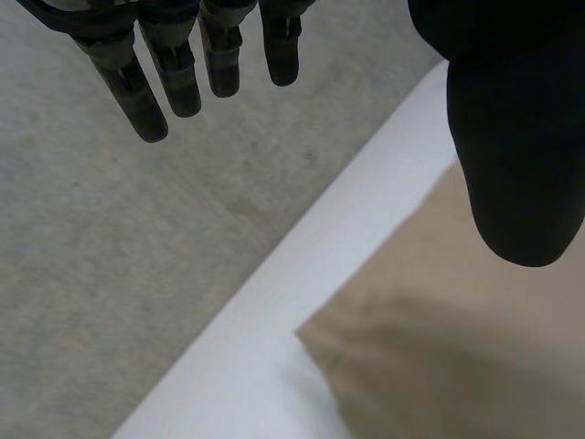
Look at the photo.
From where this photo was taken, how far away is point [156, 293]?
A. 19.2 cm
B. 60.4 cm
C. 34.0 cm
B
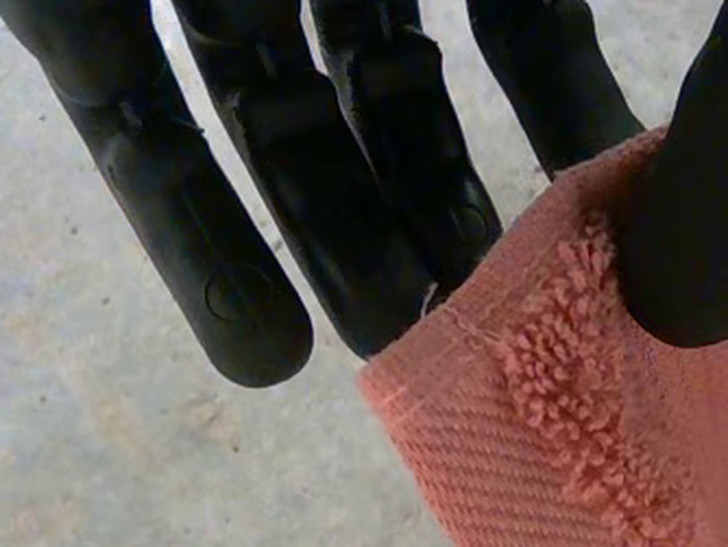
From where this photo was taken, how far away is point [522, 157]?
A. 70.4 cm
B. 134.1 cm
A
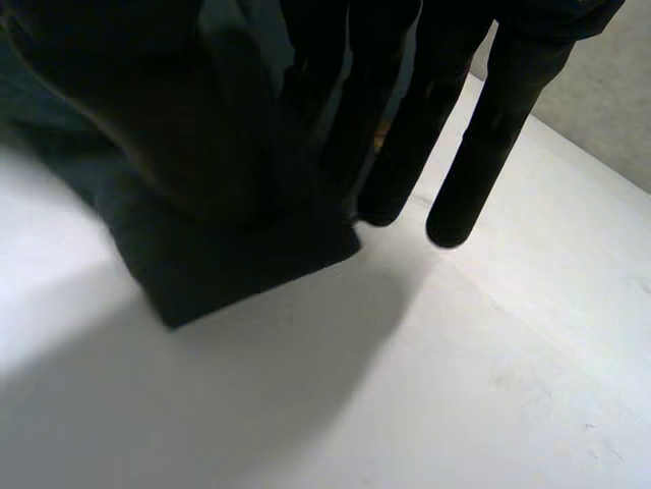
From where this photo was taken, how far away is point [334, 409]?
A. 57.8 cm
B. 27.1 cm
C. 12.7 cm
C
